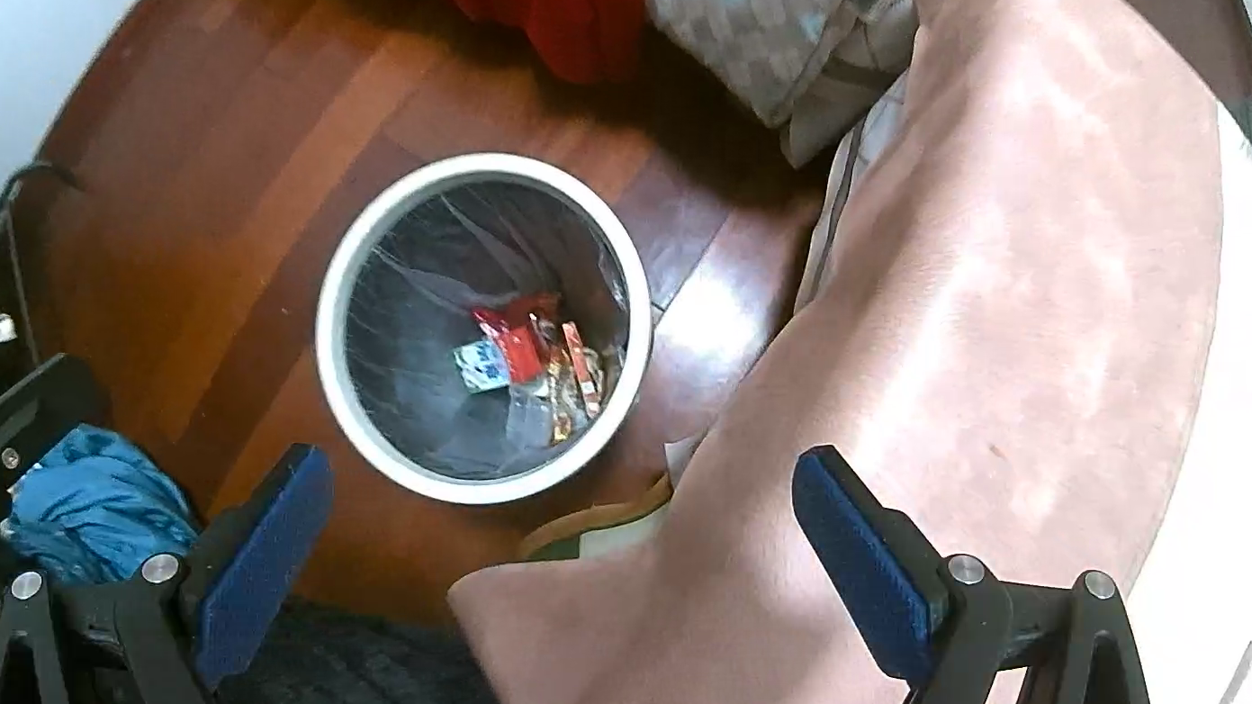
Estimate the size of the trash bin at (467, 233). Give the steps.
True span ≈ 24.7 cm
Edge pixels: (451, 500), (517, 156)
Apparent span = sqrt((517 - 451)^2 + (500 - 156)^2) = 350 px
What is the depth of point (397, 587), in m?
0.602
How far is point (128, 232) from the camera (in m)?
0.843
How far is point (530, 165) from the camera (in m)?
0.395
